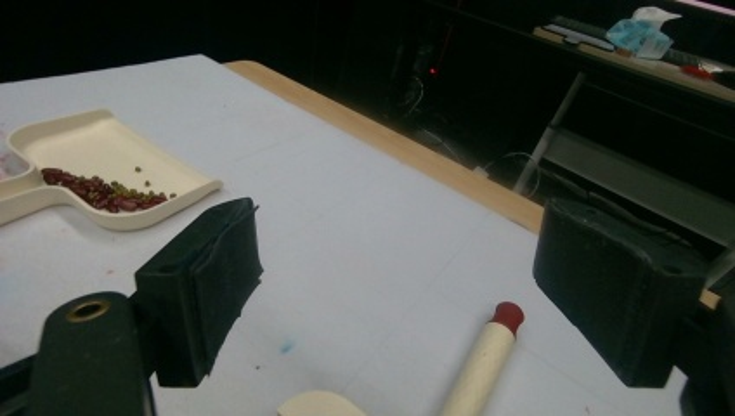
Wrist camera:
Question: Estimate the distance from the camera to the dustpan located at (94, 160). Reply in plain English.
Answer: It's 35.7 cm away.

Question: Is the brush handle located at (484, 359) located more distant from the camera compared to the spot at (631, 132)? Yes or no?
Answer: no

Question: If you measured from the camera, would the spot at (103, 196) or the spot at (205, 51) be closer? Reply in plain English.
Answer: The spot at (103, 196), it seems.

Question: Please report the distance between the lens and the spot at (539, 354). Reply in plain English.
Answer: Maybe 28.4 cm.

